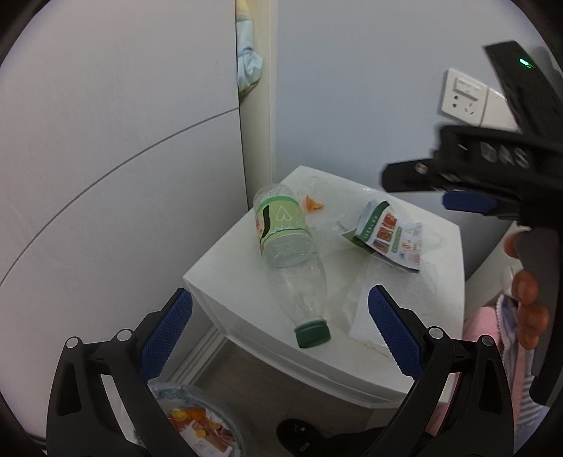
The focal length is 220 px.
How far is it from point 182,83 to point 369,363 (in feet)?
1.47

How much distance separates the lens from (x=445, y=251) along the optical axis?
11.01 inches

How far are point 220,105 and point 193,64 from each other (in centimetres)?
10.5

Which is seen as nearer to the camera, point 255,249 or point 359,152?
point 255,249

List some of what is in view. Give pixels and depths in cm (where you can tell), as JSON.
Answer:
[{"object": "clear plastic bottle", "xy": [287, 256]}, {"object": "wall socket", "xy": [464, 94]}, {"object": "wardrobe door", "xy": [105, 158], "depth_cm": 21.1}, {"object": "white nightstand", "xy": [239, 281], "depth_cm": 24.6}, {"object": "lined trash bin", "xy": [197, 422]}, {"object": "green-and-white snack packet", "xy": [391, 237], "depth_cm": 27.4}]

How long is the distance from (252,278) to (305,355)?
0.357 ft

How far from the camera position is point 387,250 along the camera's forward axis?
239mm

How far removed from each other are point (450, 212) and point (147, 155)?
579mm

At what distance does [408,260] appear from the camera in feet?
0.74

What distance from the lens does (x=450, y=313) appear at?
20.3cm

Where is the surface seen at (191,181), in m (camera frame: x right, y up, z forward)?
(-0.169, 0.099, 0.373)

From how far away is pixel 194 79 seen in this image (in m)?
0.27

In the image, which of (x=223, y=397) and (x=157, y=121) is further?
(x=223, y=397)

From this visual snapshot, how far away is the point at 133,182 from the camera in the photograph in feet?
0.89

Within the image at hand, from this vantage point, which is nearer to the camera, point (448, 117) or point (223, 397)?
point (448, 117)

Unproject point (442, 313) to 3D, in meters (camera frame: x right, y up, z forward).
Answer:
(0.204, -0.100, 0.204)

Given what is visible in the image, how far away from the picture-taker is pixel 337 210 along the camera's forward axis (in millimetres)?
336

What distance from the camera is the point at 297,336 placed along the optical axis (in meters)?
0.17
